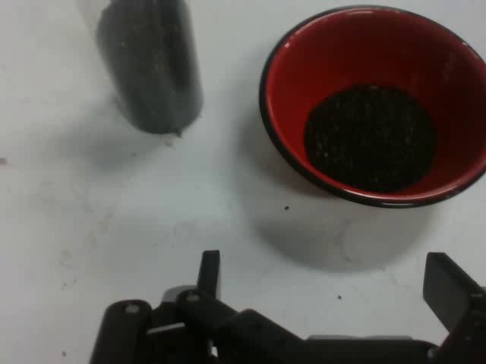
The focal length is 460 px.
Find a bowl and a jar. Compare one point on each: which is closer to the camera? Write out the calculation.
Bowl: pixel (377, 102), depth ≈ 34.8 cm
Jar: pixel (153, 64), depth ≈ 28.4 cm
Compare the depths: 28.4 < 34.8
Closer to the camera: jar
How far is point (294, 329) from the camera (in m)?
0.296
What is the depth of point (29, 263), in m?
0.313
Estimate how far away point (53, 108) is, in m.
0.365
